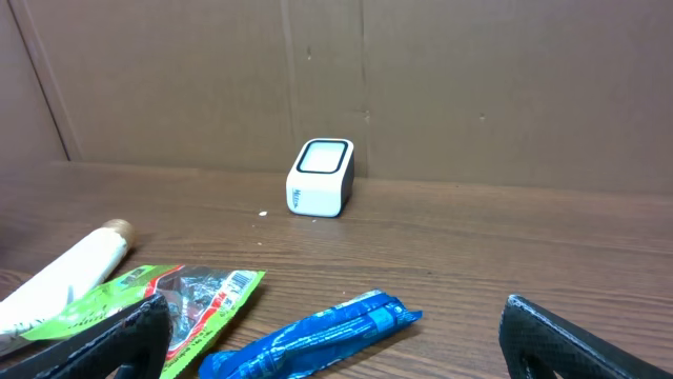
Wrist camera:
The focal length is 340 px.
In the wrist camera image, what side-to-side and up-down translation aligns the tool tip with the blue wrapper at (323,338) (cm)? 0.9 cm left, 15.2 cm down
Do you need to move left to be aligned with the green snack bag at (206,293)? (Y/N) Y
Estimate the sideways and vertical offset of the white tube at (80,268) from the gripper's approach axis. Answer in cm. 29.4 cm left, 17.6 cm down
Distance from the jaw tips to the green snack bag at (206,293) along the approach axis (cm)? Around 19.9 cm
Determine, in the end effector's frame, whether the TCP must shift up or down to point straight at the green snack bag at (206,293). Down
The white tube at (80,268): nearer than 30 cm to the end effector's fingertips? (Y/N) N
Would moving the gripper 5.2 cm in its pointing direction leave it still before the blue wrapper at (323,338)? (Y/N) Y
